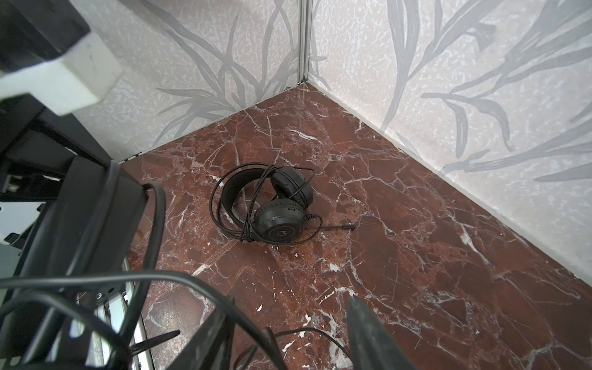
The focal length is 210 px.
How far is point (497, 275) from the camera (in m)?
0.407
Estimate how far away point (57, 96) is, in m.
0.097
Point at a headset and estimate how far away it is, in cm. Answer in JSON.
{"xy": [276, 225], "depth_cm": 37.5}
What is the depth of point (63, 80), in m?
0.093
